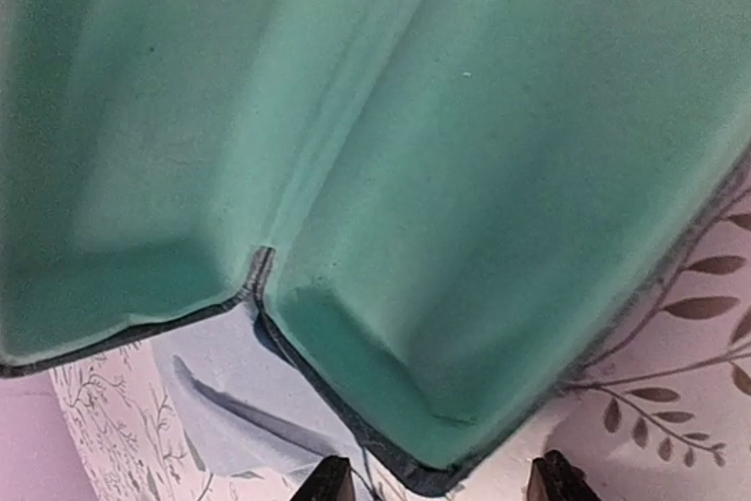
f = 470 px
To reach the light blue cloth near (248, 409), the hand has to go left.
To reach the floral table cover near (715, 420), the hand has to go right.
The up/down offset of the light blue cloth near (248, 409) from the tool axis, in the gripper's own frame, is 3.3 cm down.
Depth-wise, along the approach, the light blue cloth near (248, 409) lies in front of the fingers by 4.8 cm.
